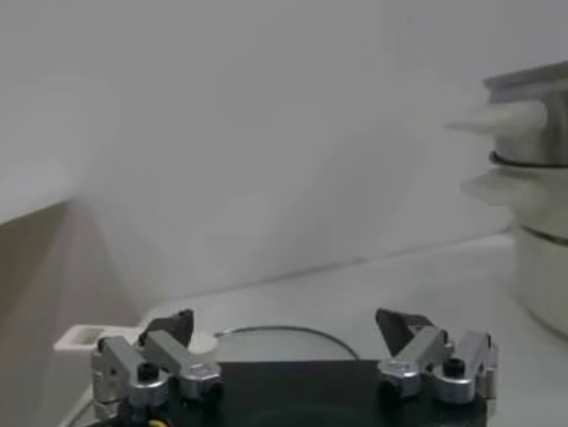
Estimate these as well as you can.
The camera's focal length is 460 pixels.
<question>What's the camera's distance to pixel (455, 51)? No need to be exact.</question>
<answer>25 inches.</answer>
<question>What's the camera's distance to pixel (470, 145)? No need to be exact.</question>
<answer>26 inches.</answer>
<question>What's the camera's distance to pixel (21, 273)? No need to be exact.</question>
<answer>29 inches.</answer>
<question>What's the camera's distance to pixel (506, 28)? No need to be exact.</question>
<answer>25 inches.</answer>
